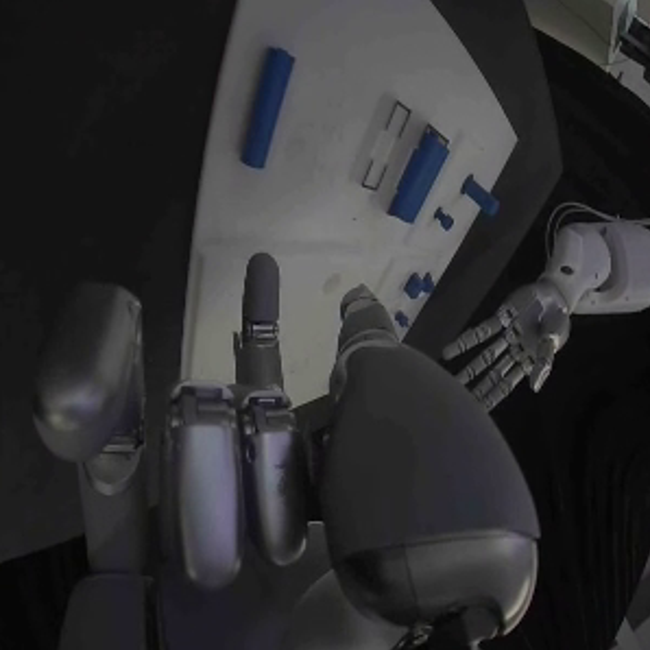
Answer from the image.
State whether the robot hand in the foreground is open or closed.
The hand looks partly open, with some fingers curled and others extended.
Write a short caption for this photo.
Robot hands beside blue parts
What's the spatial distance between the surface at (467,282) and the bar at (269,105)? Use inches.
20.5 inches
Given the surface at (413,179) and the bar at (269,105), return the one farther from the camera.
The surface at (413,179)
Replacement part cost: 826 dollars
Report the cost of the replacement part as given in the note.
The replacement part costs 826 dollars.
How far apart, point to point, are the surface at (92,236) and the surface at (94,269)? Use inches.
0.7 inches
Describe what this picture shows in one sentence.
A grey robotic hand reaches over a white table with several blue parts on it, while another robotic hand is visible on the right.
